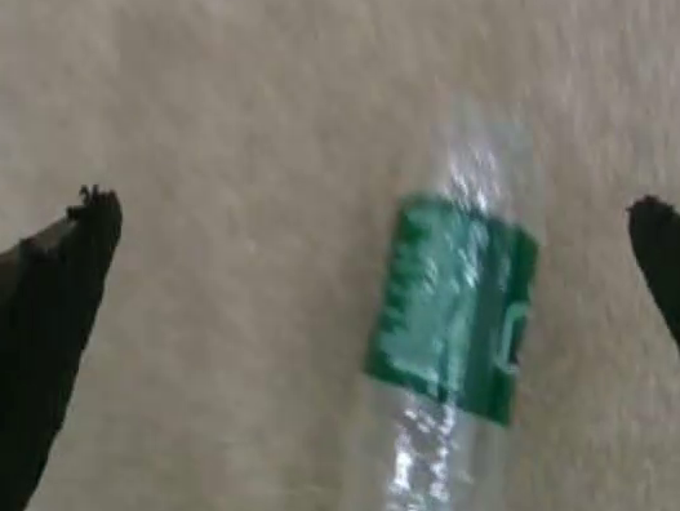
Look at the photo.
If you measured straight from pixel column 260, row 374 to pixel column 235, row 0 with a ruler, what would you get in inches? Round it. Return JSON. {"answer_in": 6}
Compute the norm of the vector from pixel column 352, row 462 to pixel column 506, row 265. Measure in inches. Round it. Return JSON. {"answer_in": 3}
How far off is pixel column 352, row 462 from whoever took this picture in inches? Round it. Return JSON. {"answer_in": 10}
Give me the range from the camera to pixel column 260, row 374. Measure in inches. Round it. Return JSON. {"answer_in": 11}
